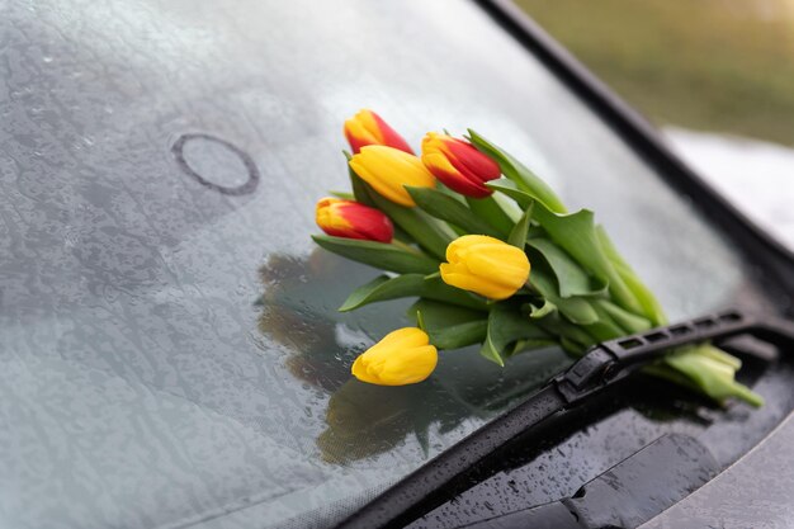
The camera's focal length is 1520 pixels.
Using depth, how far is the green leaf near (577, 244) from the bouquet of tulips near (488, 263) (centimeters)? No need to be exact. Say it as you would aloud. Ten centimetres.
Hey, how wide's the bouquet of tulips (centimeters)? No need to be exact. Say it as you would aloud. Sixteen centimetres.
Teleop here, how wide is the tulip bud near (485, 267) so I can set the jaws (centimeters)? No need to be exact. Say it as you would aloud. Four centimetres.
